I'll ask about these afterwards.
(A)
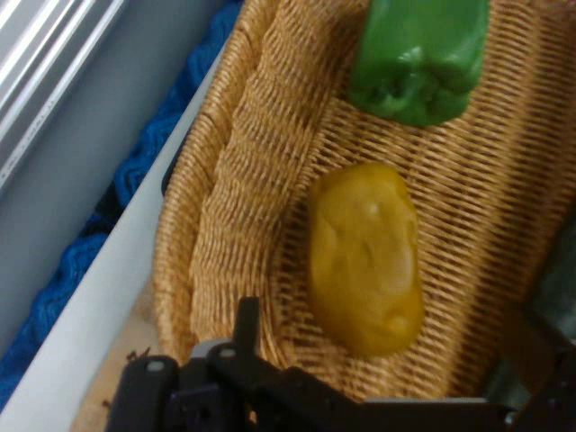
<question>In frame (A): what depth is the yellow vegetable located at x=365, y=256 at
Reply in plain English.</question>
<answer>It's about 246 millimeters away.</answer>
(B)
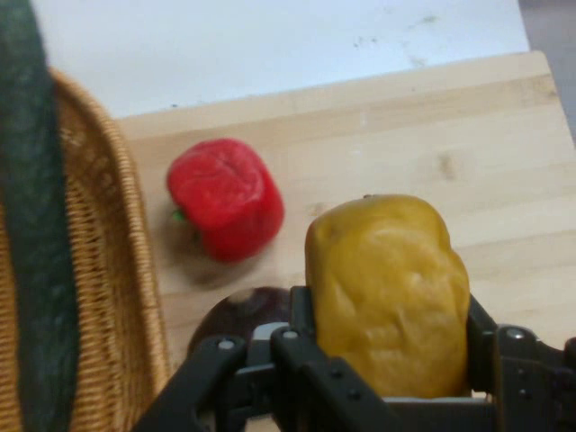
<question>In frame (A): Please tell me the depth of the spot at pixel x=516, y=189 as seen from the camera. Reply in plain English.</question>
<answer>It's 302 millimeters away.</answer>
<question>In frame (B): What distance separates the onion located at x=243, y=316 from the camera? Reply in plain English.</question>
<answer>I'd say 311 millimeters.</answer>
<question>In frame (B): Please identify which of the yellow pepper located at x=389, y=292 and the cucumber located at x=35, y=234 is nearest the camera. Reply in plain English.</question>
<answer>Should be the yellow pepper.</answer>
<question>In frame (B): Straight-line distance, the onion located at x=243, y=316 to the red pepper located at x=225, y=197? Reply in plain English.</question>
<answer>71 millimeters or so.</answer>
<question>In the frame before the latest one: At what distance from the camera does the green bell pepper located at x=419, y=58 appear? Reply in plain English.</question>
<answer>I'd say 264 millimeters.</answer>
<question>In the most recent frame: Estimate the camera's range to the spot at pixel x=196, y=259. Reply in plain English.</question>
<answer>380 millimeters or so.</answer>
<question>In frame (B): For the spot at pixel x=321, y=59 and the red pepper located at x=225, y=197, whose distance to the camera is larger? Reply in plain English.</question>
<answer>Looks like the spot at pixel x=321, y=59.</answer>
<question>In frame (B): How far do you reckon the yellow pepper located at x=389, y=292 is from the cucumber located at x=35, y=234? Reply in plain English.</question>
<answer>~240 millimeters</answer>
